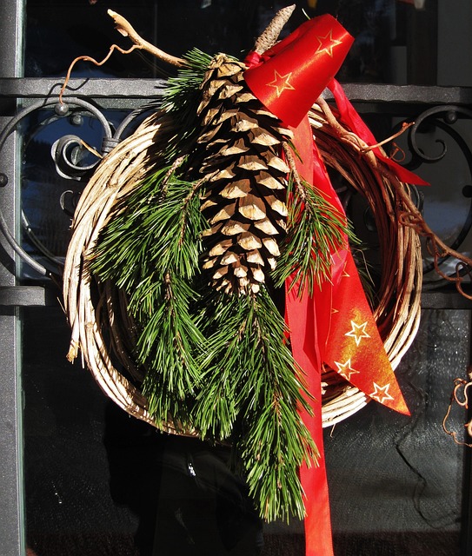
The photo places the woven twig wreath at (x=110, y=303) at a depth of 0.881 meters.
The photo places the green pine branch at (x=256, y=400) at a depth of 0.806 meters.
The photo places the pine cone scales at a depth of 0.799 meters.
